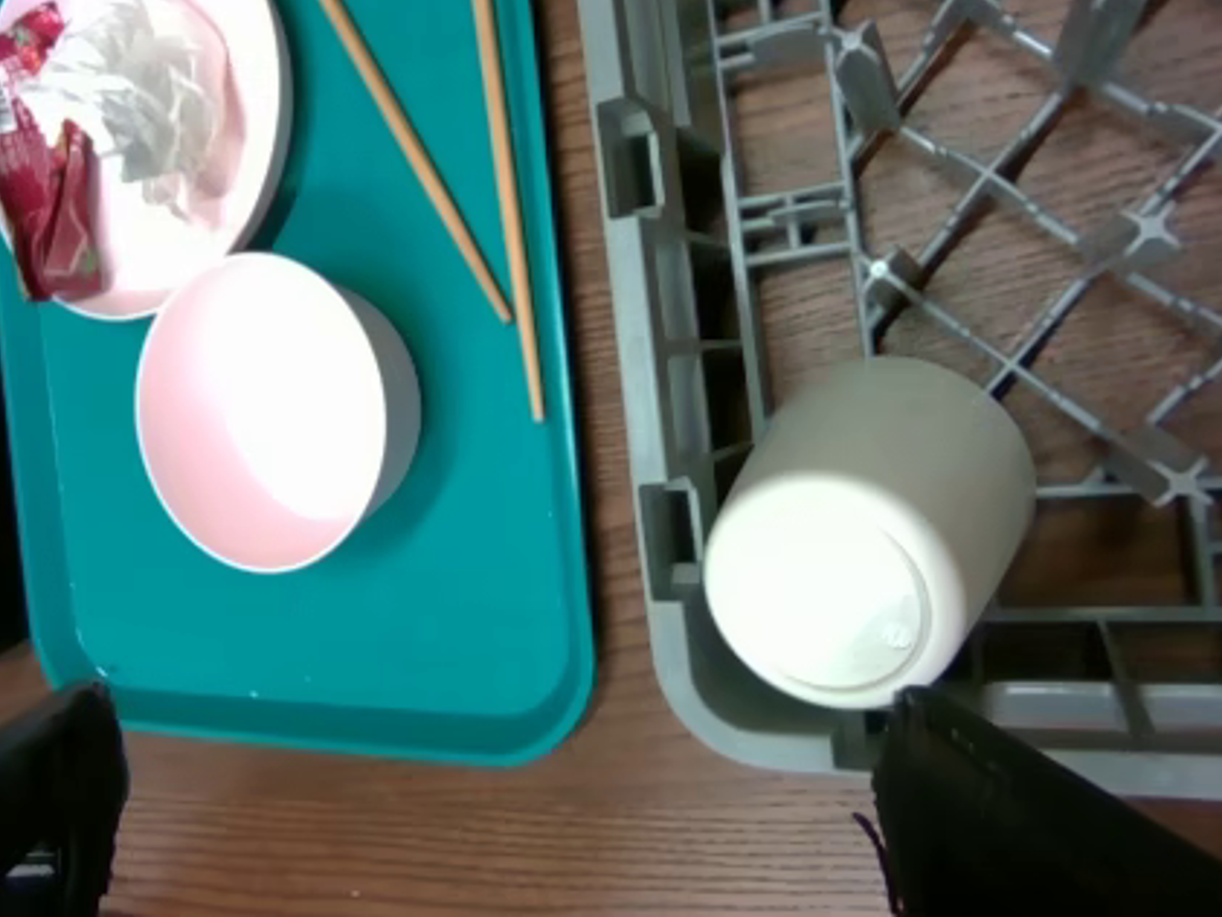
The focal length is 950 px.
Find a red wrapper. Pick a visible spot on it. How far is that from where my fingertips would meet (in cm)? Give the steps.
Where the fingertips would meet: pixel (494, 737), depth ~ 9.5 cm
Red wrapper: pixel (36, 172), depth ~ 43.2 cm
Ahead = object depth - fingertip depth = 43.2 - 9.5 = 33.7 cm
Right of the fingertips ~ -21.2 cm
Down from the fingertips ~ -13.6 cm
Distance = sqrt(ahead**2 + right**2 + down**2) = sqrt(33.7**2 + (-21.2)**2 + (-13.6)**2) = 42.1 cm
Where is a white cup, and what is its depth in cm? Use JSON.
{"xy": [875, 515], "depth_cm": 19.6}
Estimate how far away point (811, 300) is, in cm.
30.5
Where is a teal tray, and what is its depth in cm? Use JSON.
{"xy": [410, 651], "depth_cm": 38.5}
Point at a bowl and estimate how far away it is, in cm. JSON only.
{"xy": [277, 367], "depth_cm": 39.2}
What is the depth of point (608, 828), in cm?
35.3
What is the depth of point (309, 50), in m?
0.389
